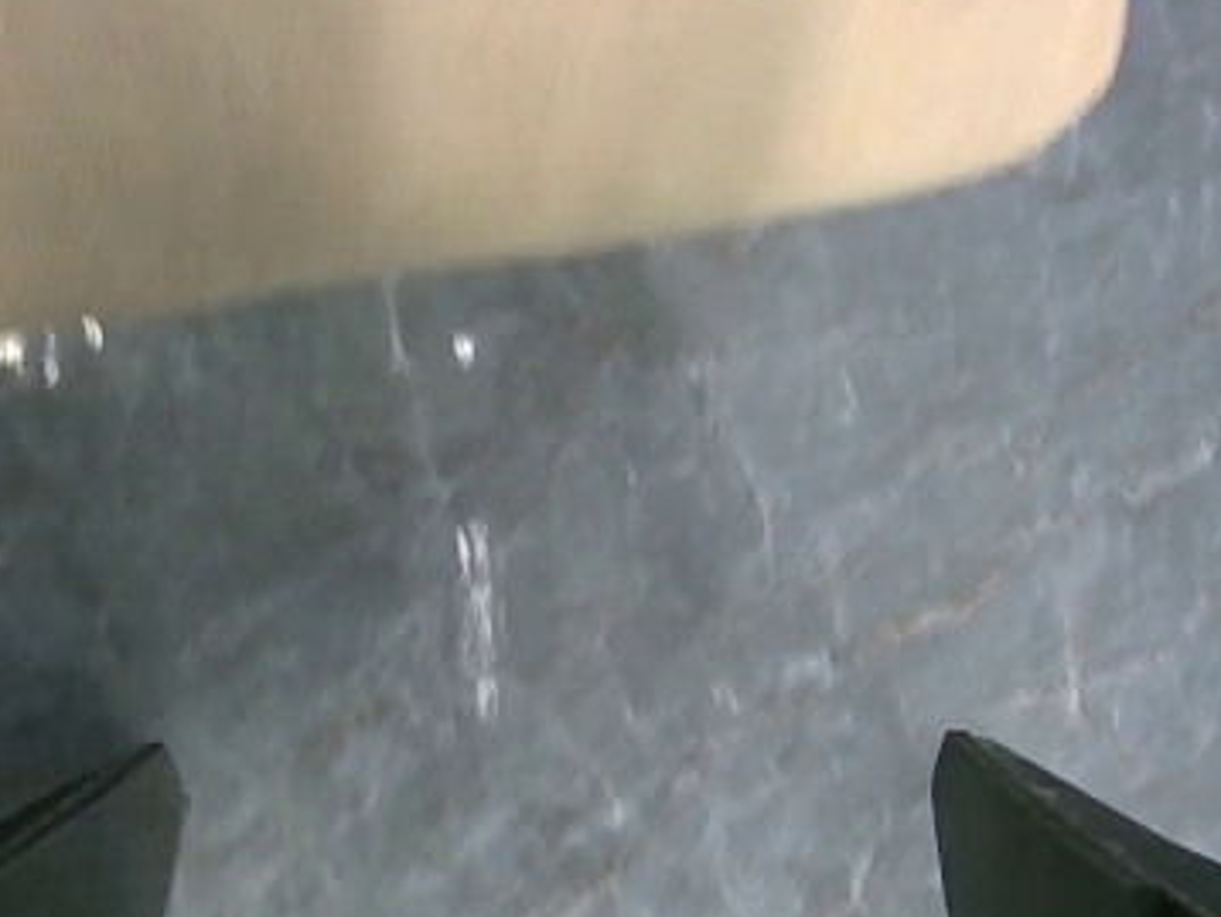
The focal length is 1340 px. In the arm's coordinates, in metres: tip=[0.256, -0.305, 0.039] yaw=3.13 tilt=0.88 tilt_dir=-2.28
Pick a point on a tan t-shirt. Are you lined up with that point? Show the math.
Tan t-shirt: pixel (274, 63)
Where the gripper would land if it went straight down: (407, 711)
Offset right in the picture ≈ -0.036 m
Offset up in the picture ≈ 0.070 m
Picture right, in the arm's axes = (cos(yaw), sin(yaw)) = (cos(3.13), sin(3.13)) = (-1.000, 0.012)
Picture up, in the arm's axes = (-sin(yaw), cos(yaw)) = (-0.012, -1.000)
Move = offset right × picture right + offset up × picture up = -0.036 × (-1.000, 0.012) + 0.070 × (-0.012, -1.000) = (0.035, -0.070) m
Target = tip + move = (0.256, -0.305) + (0.035, -0.070) = (0.291, -0.375) m
Length of the move = √(0.035² + (-0.070)²) = 0.078 m
Lined up (within 0.02 m)? 0.078 ≥ 0.02, so no
